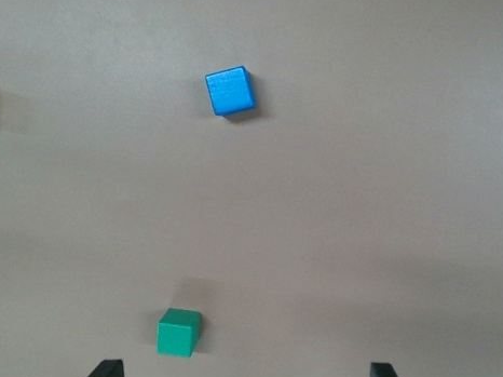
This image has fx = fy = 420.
Would you say the blue block at x=230, y=91 is wider than 4 inches? Write 1 for yes and 0 for no.
0
Could you estimate how far the blue block at x=230, y=91 is from the camera, in inches?
Around 19.7 inches
Let's figure out how wide the green cube at x=179, y=333 is. Report lengths in inches.
Around 2.3 inches
I want to know how far the green cube at x=179, y=333 is from the camera. Report lengths in inches.
Around 21.7 inches
